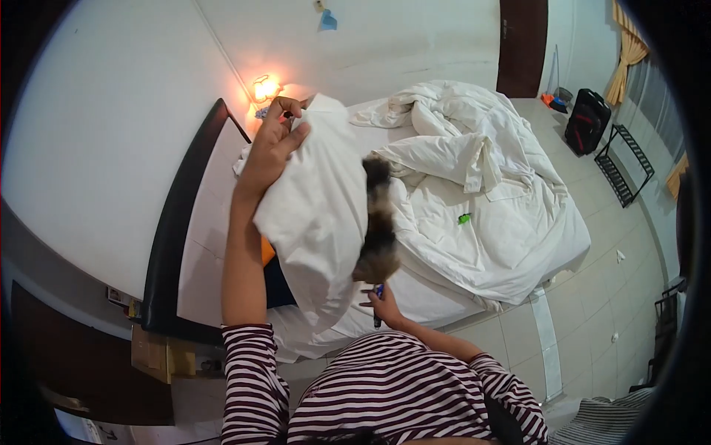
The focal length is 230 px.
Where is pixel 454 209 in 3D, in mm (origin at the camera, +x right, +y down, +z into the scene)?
(475, -65, 921)

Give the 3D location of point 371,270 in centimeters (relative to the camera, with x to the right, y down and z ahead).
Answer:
(6.2, 11.6, 56.3)

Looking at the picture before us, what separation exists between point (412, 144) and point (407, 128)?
1.361ft

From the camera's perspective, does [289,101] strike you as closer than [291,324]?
Yes

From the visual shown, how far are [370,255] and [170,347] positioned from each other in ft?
4.225

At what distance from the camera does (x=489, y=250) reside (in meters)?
0.776

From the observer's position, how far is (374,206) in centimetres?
56.4

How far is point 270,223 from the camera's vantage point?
262mm

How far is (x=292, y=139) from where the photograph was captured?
10.44 inches

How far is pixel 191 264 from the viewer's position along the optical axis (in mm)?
846

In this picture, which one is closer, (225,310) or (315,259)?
(225,310)

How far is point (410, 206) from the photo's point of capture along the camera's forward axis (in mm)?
931

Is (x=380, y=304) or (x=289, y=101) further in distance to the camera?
(x=380, y=304)

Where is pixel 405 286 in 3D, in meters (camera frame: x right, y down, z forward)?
(0.234, 0.246, 0.858)

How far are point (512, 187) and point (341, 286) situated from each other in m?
0.898

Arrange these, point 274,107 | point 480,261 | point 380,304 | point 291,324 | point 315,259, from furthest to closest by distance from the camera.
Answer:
point 291,324 → point 480,261 → point 380,304 → point 315,259 → point 274,107

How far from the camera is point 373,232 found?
55.7 cm

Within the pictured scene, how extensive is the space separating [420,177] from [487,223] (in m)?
0.373

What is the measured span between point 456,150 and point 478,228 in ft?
1.104

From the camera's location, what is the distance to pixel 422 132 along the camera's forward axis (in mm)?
1110

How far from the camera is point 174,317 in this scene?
0.891 meters

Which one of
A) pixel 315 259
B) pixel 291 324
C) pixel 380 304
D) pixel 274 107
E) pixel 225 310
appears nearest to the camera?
pixel 274 107

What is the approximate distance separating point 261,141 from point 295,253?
0.178 m
